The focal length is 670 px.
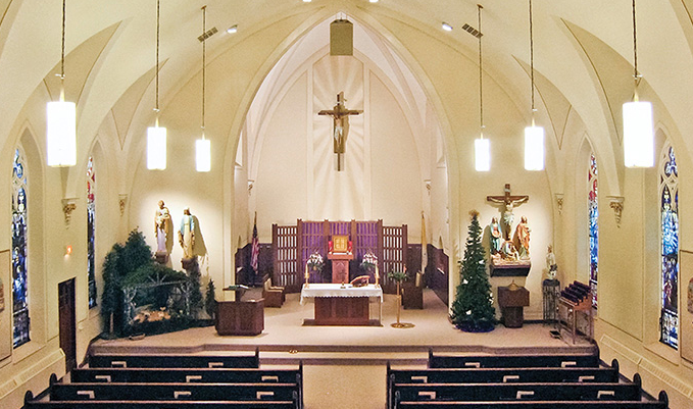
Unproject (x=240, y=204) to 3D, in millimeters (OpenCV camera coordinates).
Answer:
(-2930, 0, 18335)

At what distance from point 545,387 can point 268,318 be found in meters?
8.82

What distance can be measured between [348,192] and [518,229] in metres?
7.01

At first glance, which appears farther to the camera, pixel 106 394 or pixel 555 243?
pixel 555 243

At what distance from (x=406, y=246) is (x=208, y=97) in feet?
24.0

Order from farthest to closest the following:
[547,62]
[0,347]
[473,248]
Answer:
[473,248] → [547,62] → [0,347]

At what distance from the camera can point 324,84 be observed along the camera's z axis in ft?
66.7

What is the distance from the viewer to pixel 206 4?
1162 centimetres

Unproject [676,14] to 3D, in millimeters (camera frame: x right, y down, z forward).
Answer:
(3775, -2174, 7710)

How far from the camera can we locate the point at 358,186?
20625 mm

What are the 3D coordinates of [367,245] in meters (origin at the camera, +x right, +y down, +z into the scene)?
(0.62, 1.19, 19.37)

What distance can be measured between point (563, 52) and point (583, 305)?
16.2ft

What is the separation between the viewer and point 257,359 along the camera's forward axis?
9.92m

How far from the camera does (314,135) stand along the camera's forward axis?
20.4m

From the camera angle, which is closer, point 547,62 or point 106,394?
point 106,394

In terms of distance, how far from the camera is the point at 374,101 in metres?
20.4

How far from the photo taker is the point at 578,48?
35.3ft

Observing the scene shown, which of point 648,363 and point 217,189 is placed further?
point 217,189

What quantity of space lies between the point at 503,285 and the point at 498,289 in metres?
0.25

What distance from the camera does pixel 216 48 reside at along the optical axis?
1469 centimetres

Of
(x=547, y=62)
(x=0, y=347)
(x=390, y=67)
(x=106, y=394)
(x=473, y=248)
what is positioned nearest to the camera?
(x=106, y=394)

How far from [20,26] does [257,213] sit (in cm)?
1283

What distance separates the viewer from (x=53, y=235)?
1142 centimetres
